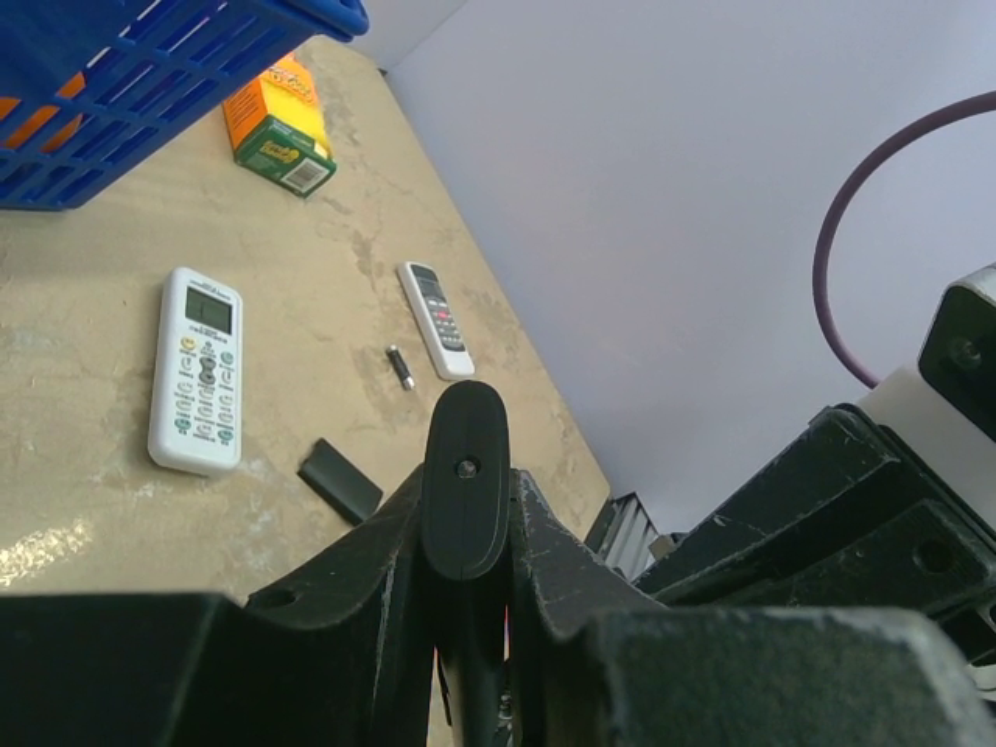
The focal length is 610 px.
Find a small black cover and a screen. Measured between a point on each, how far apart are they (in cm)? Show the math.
Small black cover: pixel (340, 481), depth: about 42.4 cm
Screen: pixel (209, 312), depth: about 37.5 cm
Difference in the image plane: about 13.2 cm
Depth difference = 42.4 - 37.5 = 4.9 cm
Distance = sqrt(difference in the image plane^2 + depth difference^2) = sqrt(13.2^2 + 4.9^2) = 14.1 cm
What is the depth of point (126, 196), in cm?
38.8
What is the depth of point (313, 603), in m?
0.068
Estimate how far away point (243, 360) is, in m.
0.408
